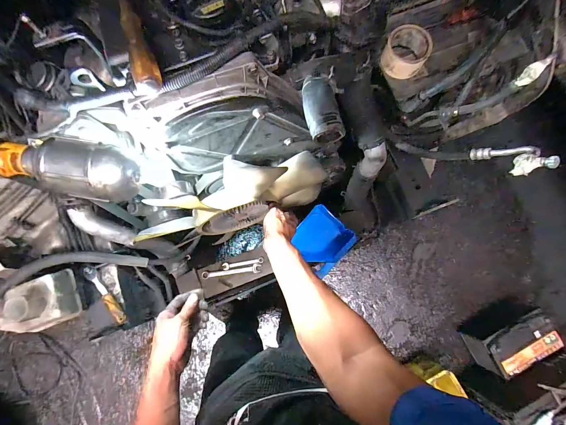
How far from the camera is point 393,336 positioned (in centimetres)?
132.2

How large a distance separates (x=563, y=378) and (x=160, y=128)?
154.0cm

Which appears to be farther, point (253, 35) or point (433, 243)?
point (433, 243)

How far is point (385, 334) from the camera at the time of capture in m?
1.324

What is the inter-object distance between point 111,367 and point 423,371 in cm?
137.4

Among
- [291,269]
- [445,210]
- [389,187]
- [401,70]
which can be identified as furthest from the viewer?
[445,210]

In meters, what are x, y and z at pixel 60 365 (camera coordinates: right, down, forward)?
(-0.973, 0.666, 1.223)

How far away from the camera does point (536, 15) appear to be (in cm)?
60.6

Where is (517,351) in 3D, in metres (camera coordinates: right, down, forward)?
(0.974, 0.579, 1.153)

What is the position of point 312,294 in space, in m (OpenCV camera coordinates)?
(0.047, 0.127, 0.432)

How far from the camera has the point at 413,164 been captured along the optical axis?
83.3 cm

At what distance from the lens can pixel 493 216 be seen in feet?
4.446

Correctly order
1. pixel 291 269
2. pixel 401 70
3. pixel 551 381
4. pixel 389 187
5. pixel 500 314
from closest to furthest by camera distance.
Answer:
pixel 291 269, pixel 401 70, pixel 389 187, pixel 551 381, pixel 500 314

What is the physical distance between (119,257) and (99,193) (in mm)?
494

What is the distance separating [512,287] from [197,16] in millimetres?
1499

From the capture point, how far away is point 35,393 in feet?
3.963

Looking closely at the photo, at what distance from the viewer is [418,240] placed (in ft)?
4.580

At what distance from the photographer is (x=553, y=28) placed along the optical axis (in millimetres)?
622

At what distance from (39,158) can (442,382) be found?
56.97 inches

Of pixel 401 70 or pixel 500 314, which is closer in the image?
pixel 401 70

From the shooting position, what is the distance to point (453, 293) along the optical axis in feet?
4.452

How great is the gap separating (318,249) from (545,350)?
113.8 cm

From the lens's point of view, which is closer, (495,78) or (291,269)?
(291,269)
